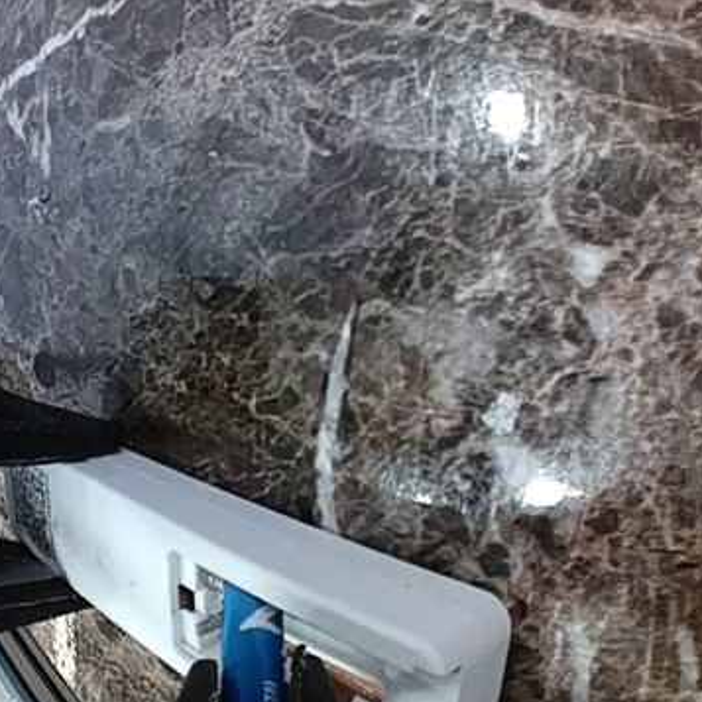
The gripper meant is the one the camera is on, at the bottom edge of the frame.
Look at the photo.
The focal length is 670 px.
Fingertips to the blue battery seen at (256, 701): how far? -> 8 mm
